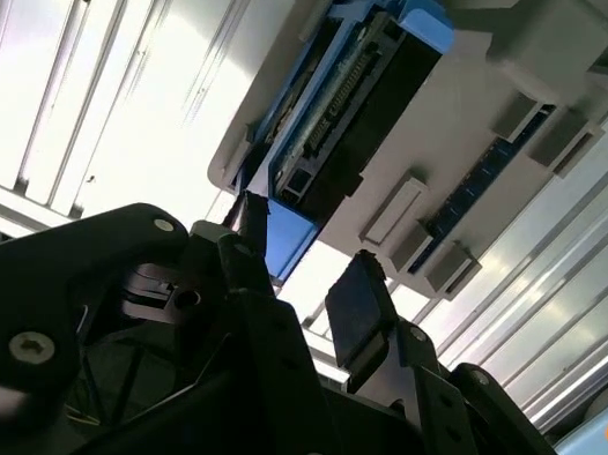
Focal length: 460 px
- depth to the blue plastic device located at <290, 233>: 0.167 m
